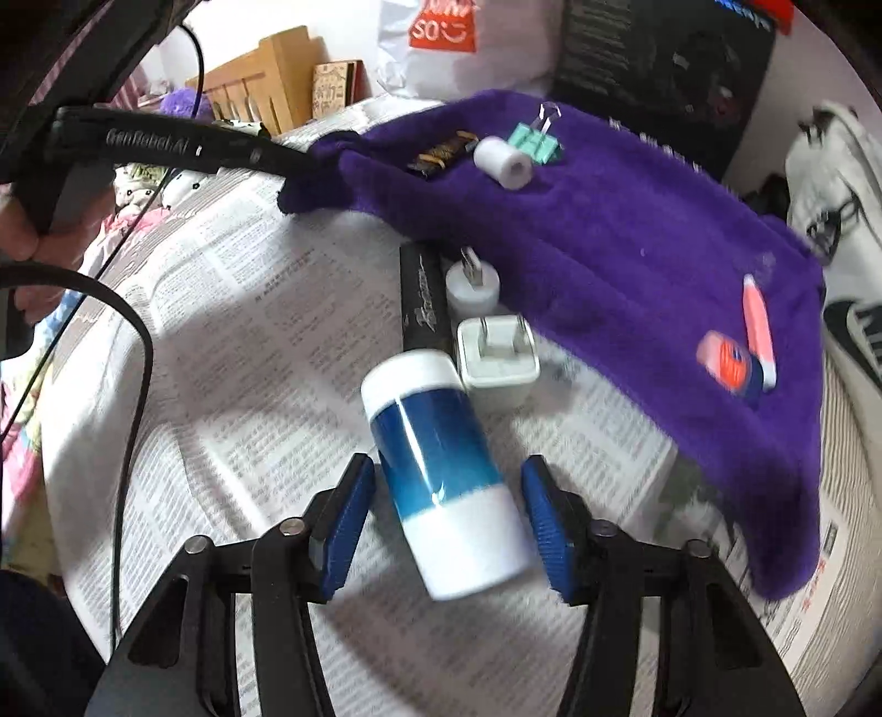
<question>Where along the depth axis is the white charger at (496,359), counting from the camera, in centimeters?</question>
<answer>11.5 cm or so.</answer>
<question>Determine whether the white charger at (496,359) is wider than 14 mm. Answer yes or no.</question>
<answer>Yes</answer>
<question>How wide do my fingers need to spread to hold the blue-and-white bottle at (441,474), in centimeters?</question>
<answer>Around 3.2 cm, I'd say.</answer>
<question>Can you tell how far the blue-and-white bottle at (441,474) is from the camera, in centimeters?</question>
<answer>9.1 cm, roughly.</answer>
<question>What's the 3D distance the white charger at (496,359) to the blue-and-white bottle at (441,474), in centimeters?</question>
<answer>About 4.5 cm.</answer>
